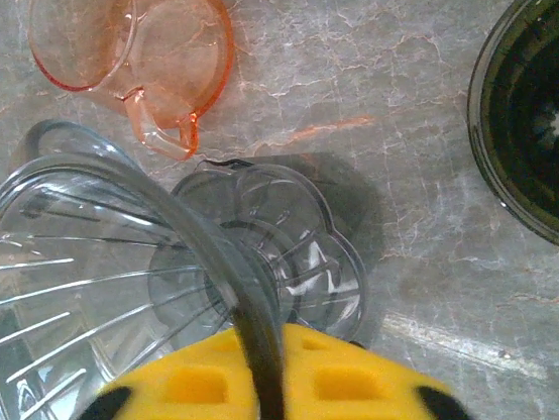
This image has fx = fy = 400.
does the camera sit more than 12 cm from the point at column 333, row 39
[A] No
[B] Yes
B
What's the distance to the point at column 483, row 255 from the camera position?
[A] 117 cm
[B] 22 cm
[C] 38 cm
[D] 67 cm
B
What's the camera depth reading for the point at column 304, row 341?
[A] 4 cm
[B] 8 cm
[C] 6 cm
B
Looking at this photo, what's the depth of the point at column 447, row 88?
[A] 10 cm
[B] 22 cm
B
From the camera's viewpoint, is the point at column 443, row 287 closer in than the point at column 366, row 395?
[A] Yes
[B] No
B
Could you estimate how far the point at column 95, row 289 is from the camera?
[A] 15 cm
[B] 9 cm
A
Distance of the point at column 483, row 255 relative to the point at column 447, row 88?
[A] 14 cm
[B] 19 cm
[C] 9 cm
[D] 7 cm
C
